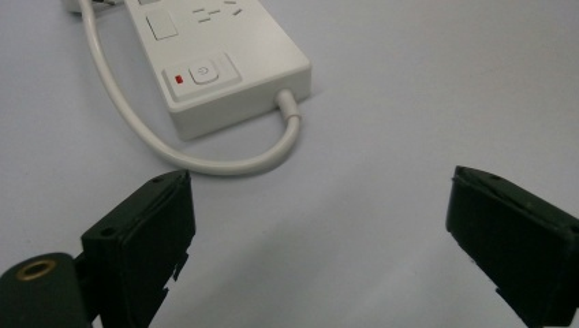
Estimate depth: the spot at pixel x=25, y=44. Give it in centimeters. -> Approx. 21.7 centimeters
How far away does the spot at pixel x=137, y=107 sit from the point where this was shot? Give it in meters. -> Approx. 0.186 meters
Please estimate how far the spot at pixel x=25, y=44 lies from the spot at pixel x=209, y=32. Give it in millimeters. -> Approx. 146 millimeters
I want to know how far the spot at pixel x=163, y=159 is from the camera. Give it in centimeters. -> Approx. 16.5 centimeters
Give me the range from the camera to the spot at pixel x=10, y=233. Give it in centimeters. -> Approx. 14.0 centimeters
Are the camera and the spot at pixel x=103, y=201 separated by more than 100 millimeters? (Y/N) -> Y
